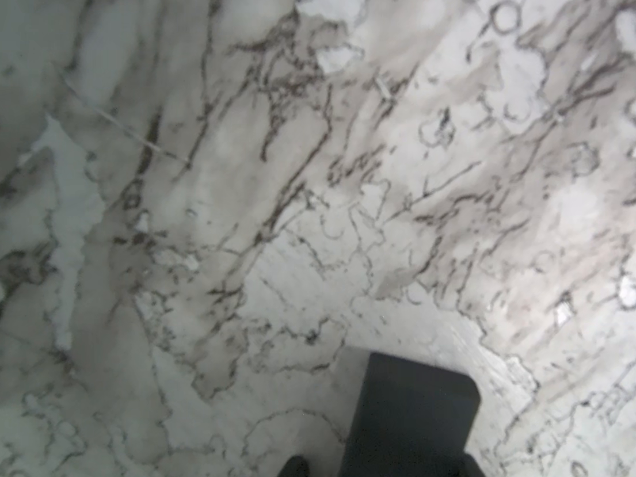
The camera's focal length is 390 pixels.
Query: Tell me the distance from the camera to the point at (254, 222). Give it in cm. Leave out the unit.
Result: 8.0
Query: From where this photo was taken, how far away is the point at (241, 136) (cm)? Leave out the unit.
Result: 7.7
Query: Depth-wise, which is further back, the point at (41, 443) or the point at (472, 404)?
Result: point at (41, 443)
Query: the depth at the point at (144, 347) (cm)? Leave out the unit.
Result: 9.0
